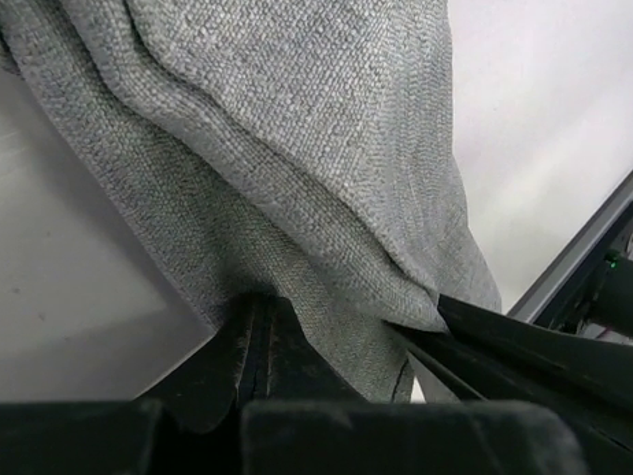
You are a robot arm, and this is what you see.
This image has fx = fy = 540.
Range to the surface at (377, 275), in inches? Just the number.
5.2

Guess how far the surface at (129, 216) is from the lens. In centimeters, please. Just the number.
10.5

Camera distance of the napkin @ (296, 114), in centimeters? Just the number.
10.5

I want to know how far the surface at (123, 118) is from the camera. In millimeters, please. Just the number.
95

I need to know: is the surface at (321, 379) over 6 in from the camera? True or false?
false

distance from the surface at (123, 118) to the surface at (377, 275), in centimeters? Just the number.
6.9

